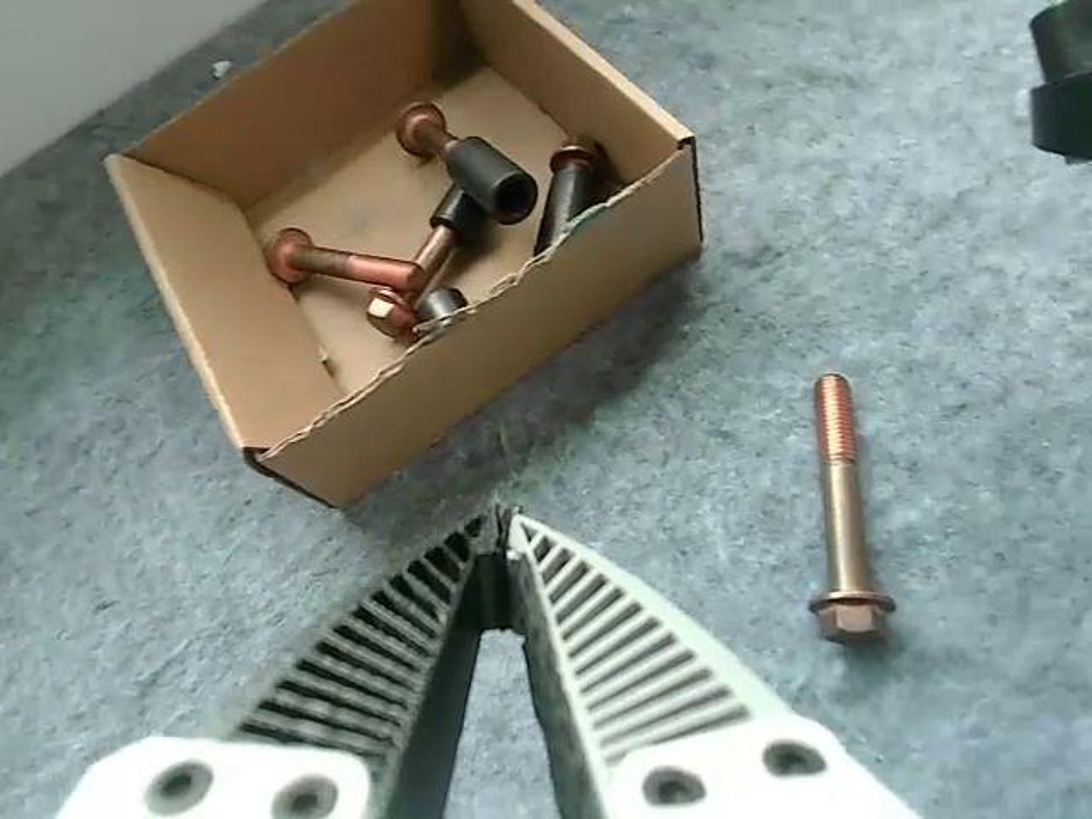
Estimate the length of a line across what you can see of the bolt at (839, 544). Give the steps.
Physical size ≈ 6.1 cm
Edge pixels: (815, 425), (859, 637)
Apparent size = √((859 - 815)² + (637 - 425)²) = 217 px
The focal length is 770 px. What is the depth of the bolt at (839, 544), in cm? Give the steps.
Distance = focal length · physical size / apparent size = 770 · 6.1 / 217 = 21.6 cm
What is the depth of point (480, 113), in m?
0.315
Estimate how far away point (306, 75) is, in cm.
29.8
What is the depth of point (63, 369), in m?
0.315
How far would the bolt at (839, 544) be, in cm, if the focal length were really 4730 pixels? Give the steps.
Distance = focal length · physical size / apparent size = 4730 · 6.1 / 217 = 133.0 cm
